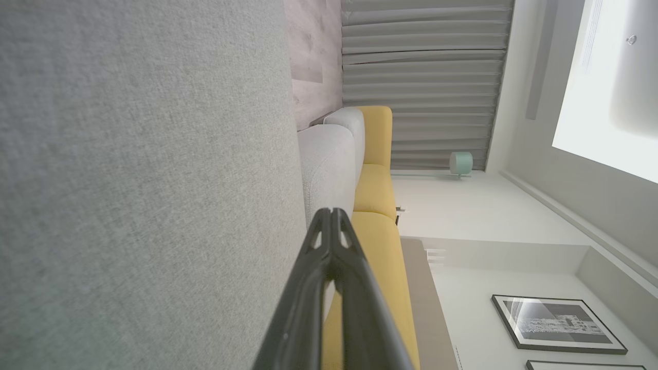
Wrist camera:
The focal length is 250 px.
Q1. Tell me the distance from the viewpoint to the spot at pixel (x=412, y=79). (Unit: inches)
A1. 127.4 inches.

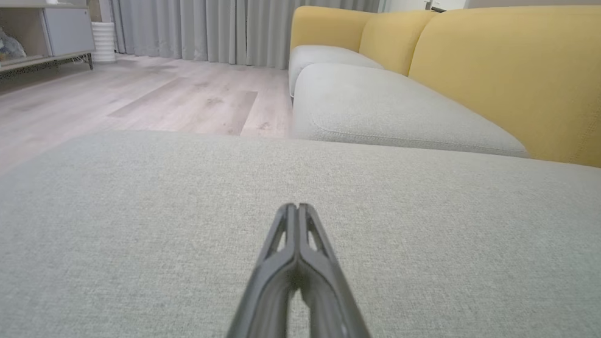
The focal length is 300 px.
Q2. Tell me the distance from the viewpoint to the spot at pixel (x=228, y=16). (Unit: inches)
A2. 132.0 inches.

